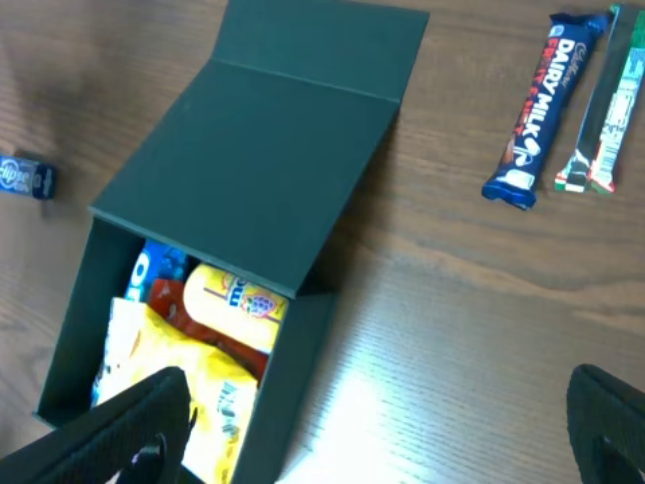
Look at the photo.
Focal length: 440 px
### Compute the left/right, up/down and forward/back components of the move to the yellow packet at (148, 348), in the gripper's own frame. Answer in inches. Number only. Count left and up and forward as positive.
(+7.2, -6.1, +8.2)

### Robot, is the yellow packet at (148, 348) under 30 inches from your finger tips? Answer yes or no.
yes

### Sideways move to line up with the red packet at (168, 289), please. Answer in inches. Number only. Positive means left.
+7.2

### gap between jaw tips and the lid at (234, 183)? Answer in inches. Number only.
11.1

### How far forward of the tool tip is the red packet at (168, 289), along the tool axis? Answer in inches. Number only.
10.2

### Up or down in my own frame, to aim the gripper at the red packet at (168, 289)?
down

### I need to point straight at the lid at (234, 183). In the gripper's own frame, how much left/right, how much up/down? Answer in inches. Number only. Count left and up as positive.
(+4.3, -1.2)

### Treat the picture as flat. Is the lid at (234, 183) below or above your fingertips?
above

